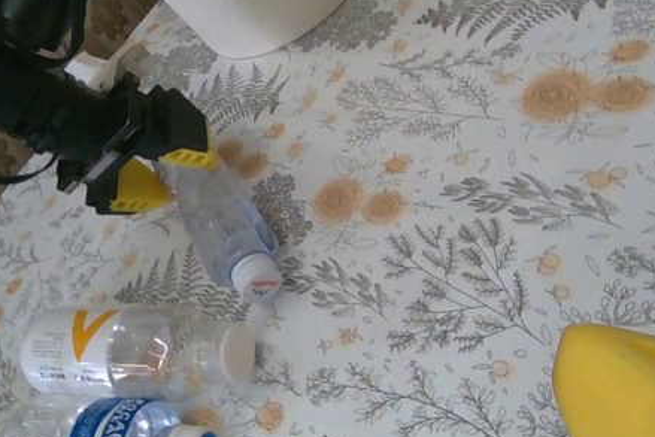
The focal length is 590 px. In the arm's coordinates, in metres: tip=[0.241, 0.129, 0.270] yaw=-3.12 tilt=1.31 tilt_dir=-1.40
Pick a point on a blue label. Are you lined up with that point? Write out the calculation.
Blue label: at (100, 427)
Spot straight below the gripper: below the picture
Offset right in the picture ≈ -0.228 m
Offset up in the picture ≈ 0.098 m
Picture right, in the arm's axes = (cos(yaw), sin(yaw)) = (cos(-3.12), sin(-3.12)) = (-1.000, -0.022)
Picture up, in the arm's axes = (-sin(yaw), cos(yaw)) = (0.022, -1.000)
Move = offset right * picture right + offset up * picture up = -0.228 * (-1.000, -0.022) + 0.098 * (0.022, -1.000) = (0.230, -0.093) m
Target = tip + move = (0.241, 0.129) + (0.230, -0.093) = (0.471, 0.036) m
Distance to move = sqrt(0.230^2 + (-0.093)^2) = 0.248 m
Lined up (within 0.02 m)? 0.248 >= 0.02, so no
